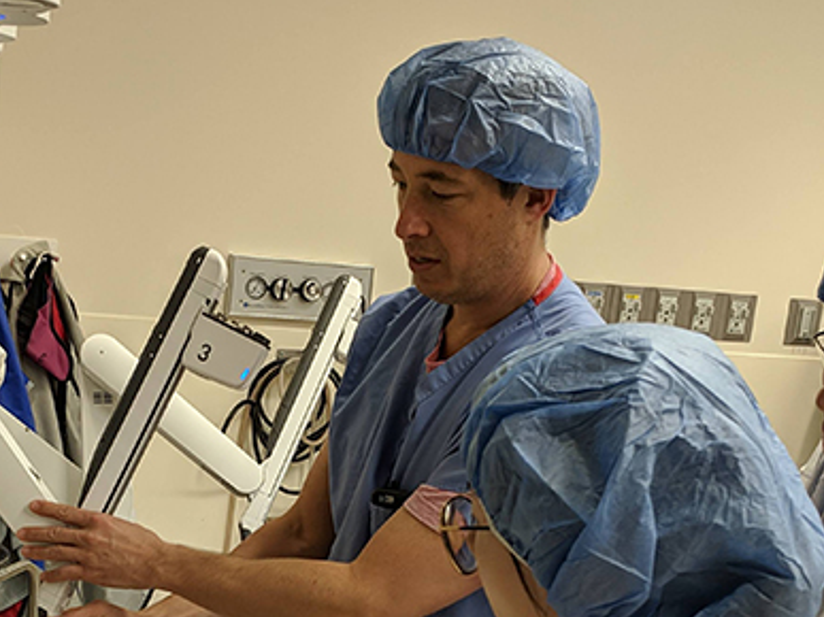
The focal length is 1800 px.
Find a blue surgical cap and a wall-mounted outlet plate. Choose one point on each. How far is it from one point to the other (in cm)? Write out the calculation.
Blue surgical cap: pixel (650, 492), depth ~ 131.7 cm
Wall-mounted outlet plate: pixel (286, 286), depth ~ 343.3 cm
Gap in the image plane ~ 51.7 cm
Depth gap = 343.3 - 131.7 = 211.6 cm
Straight-line distance = sqrt(gap in the image plane**2 + depth gap**2) = sqrt(51.7**2 + 211.6**2) = 217.8 cm
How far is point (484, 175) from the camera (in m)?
1.92
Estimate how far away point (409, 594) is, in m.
1.85
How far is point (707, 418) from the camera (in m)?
1.32
